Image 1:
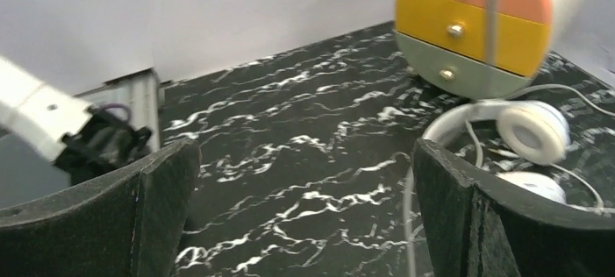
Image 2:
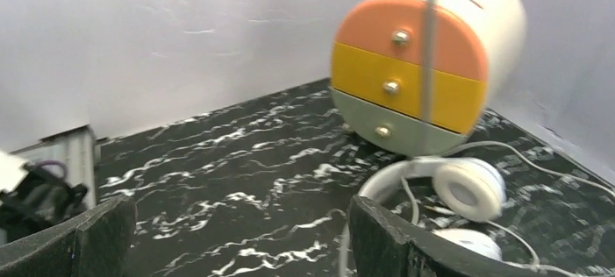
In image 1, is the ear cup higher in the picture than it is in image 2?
yes
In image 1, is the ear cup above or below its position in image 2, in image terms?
above
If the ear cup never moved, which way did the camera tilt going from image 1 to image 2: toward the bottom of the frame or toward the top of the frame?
toward the top of the frame
